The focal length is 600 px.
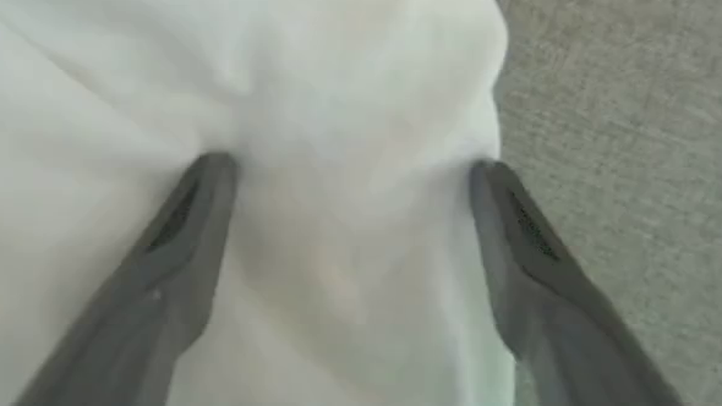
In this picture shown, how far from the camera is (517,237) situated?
9.1 cm

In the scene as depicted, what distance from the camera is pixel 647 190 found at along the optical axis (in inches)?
4.05

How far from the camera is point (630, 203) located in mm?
103

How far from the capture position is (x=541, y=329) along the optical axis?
0.081 m

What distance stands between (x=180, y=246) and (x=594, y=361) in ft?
0.182

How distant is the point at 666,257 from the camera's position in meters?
0.105

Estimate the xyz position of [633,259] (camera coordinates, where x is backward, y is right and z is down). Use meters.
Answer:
(-0.105, 0.045, 0.009)

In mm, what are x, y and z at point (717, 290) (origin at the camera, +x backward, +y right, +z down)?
(-108, 60, 15)

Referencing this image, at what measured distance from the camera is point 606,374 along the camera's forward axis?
0.073 metres

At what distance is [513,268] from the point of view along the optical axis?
3.45 inches

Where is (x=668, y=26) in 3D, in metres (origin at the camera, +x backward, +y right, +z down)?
(-0.098, 0.051, -0.029)

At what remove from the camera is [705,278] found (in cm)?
10.7

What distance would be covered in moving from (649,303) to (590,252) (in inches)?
0.52

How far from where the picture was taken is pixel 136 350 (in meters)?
0.074
